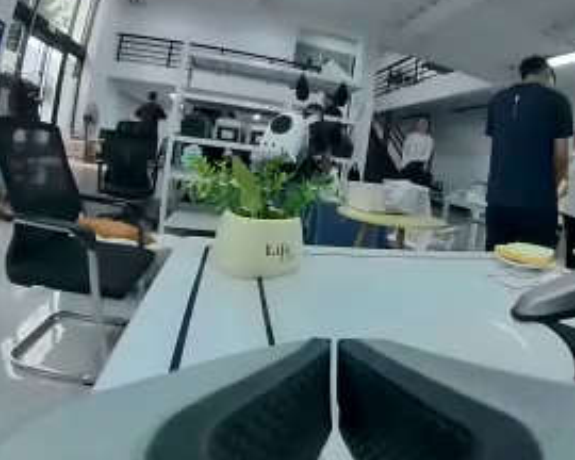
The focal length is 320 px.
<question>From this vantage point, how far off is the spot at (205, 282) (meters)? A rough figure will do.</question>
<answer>0.40m</answer>
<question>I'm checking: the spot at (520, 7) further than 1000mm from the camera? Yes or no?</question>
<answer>yes</answer>
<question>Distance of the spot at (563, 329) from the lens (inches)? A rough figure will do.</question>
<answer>7in</answer>
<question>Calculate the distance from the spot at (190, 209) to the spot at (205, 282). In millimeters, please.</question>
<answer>3470mm</answer>
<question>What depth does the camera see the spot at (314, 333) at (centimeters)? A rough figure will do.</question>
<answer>31cm</answer>
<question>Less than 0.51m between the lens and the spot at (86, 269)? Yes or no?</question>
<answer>no</answer>
